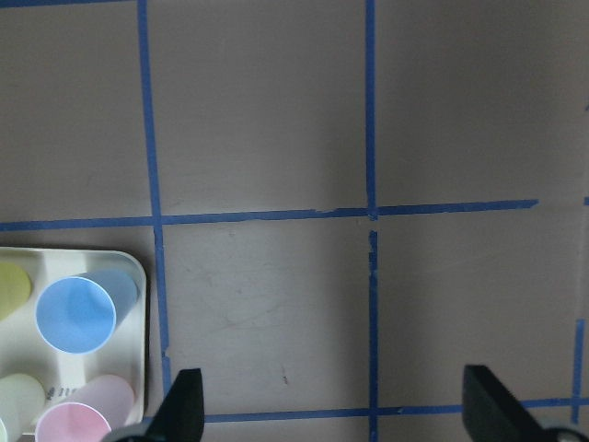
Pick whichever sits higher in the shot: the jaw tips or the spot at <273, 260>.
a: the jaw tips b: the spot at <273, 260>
b
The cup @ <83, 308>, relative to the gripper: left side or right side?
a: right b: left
b
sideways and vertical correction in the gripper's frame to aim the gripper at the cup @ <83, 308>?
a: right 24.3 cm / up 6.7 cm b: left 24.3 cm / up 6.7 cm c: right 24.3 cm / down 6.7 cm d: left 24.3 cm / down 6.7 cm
d
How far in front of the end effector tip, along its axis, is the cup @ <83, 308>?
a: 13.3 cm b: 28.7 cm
b
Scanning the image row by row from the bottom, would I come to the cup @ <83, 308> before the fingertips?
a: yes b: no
b
